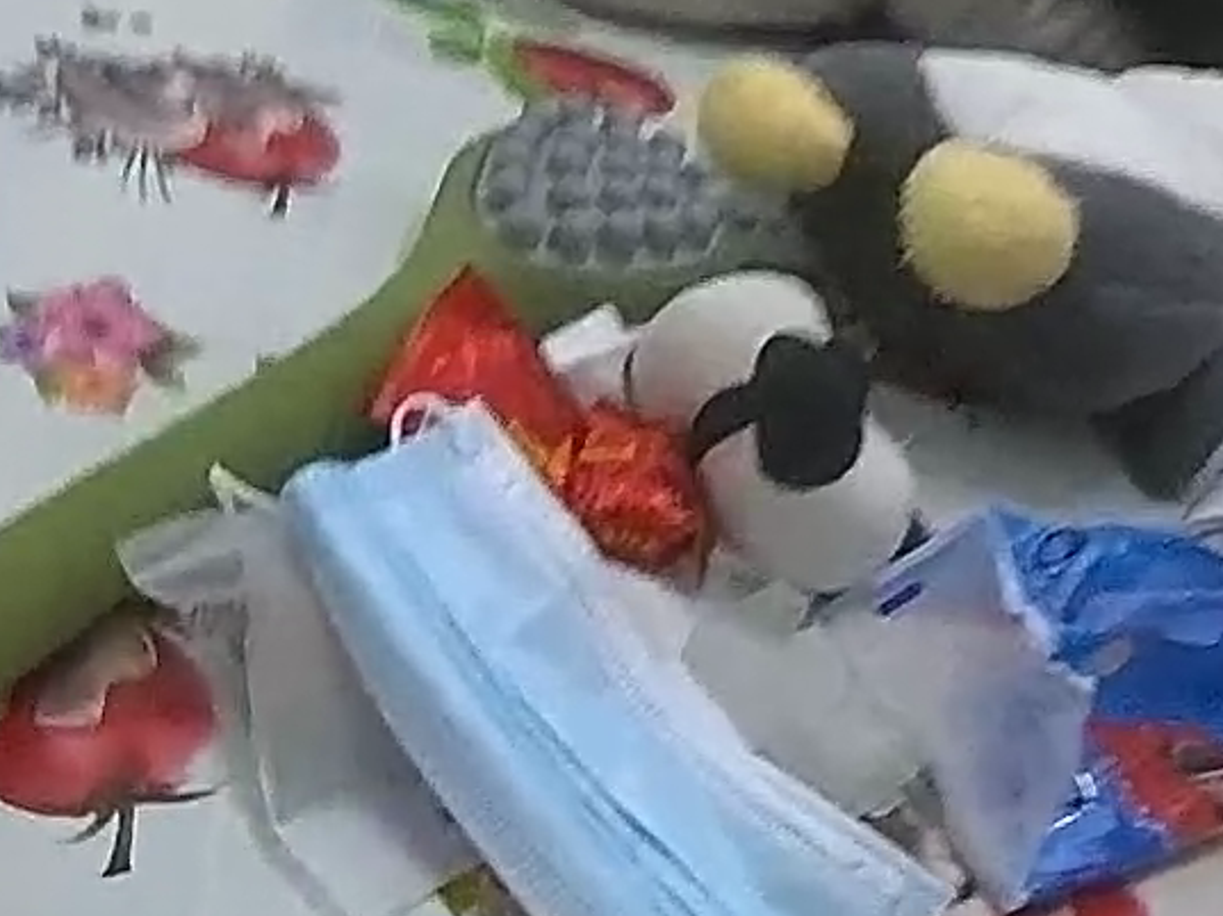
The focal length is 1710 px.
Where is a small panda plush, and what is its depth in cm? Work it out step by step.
Pixel: (743, 356)
Edges: (702, 486), (868, 374)
Size in pixels = sqrt((868 - 702)^2 + (486 - 374)^2) = 200 px
True size: about 5.6 cm
Distance = focal length * true size / size in pixels = 1710 * 5.6 / 200 = 47.9 cm
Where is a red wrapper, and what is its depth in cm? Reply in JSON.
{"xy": [463, 347], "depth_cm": 44.7}
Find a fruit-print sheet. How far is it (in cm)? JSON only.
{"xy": [110, 119], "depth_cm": 51.0}
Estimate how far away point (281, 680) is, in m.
0.36
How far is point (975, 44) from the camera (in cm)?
74.9
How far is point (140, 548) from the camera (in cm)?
35.0
